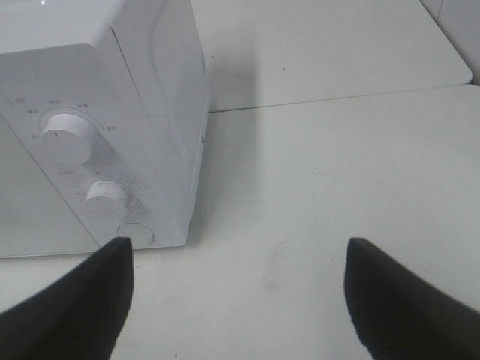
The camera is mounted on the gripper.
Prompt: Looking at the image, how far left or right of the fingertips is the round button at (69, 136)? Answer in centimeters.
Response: Left 11.9 cm

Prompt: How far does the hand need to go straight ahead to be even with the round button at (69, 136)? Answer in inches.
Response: Approximately 6.3 in

